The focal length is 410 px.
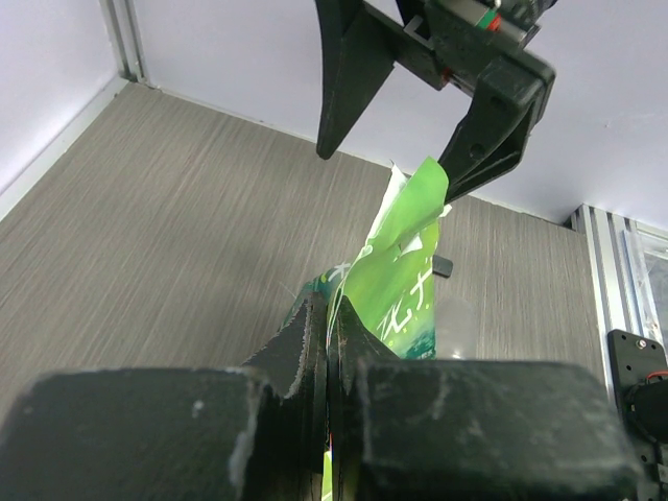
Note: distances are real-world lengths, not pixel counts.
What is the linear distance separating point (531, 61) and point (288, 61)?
0.457m

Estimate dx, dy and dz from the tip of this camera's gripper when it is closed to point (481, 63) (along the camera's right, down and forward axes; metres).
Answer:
(0.067, -0.101, 0.027)

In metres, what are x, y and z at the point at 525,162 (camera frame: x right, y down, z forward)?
(0.278, -0.132, 0.594)

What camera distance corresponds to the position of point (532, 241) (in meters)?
0.577

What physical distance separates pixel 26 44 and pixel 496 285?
61.3cm

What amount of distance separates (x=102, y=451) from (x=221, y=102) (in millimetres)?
674

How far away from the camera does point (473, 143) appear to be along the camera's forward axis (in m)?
0.194

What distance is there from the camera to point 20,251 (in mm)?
422

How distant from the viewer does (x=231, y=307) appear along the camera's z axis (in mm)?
436

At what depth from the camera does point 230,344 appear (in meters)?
0.416

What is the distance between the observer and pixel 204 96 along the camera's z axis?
2.078ft

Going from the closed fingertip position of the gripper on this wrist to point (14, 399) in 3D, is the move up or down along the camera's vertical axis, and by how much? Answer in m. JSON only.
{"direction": "down", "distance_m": 0.109}

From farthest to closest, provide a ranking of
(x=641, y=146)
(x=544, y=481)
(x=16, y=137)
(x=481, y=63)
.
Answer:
(x=641, y=146), (x=16, y=137), (x=481, y=63), (x=544, y=481)

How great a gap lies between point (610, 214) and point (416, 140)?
1.093 feet

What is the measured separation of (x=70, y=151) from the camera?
1.641 feet

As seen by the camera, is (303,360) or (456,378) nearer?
(456,378)

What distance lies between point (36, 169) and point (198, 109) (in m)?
0.217

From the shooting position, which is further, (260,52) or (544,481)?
(260,52)

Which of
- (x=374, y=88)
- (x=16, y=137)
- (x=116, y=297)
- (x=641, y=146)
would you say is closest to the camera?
(x=374, y=88)

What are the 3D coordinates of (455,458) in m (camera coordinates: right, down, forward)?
(0.009, 0.015, 0.030)

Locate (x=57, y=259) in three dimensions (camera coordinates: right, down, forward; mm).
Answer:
(-291, 7, 426)

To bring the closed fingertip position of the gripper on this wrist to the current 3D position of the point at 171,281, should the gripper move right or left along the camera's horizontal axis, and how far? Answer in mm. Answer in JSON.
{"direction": "left", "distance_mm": 172}

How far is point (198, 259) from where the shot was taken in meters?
0.458

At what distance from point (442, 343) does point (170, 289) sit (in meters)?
0.304

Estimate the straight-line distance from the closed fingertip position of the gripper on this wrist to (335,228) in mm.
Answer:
373

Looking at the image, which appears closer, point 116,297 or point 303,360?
point 303,360

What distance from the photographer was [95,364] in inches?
14.97
